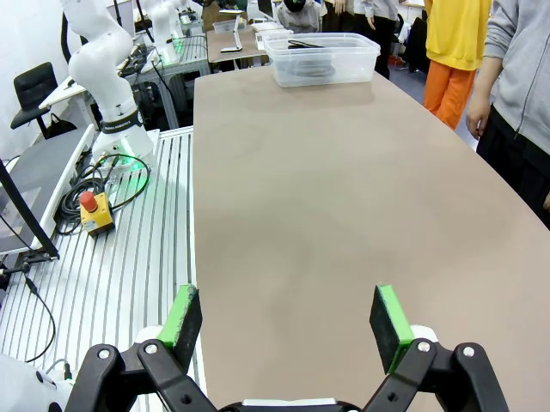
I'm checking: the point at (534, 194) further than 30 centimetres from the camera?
Yep.
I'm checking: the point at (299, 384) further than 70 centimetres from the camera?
Nope.
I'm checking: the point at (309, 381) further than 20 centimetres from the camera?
Yep.
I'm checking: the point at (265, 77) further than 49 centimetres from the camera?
Yep.
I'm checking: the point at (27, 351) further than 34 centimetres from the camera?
Yep.
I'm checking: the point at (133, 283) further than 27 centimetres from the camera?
Yep.
